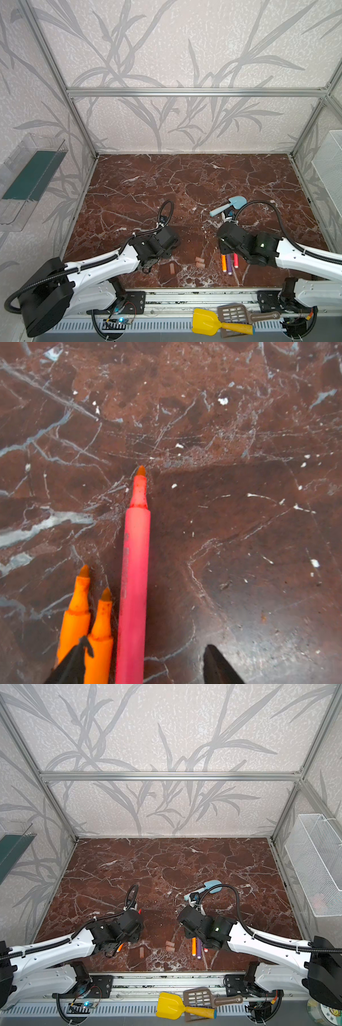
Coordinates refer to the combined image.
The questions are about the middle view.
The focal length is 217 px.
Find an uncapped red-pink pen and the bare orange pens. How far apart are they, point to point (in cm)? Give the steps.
Uncapped red-pink pen: at (133, 597), depth ~ 12.3 cm
Bare orange pens: at (75, 620), depth ~ 12.2 cm
Difference in the image plane ~ 3.5 cm
Depth difference = 12.3 - 12.2 = 0.1 cm
Distance = sqrt(difference in the image plane**2 + depth difference**2) = sqrt(3.5**2 + 0.1**2) = 3.5 cm
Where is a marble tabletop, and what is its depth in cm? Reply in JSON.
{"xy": [271, 543], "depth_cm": 13.6}
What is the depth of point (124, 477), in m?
0.14
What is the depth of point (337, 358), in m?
0.15
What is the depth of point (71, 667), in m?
0.08
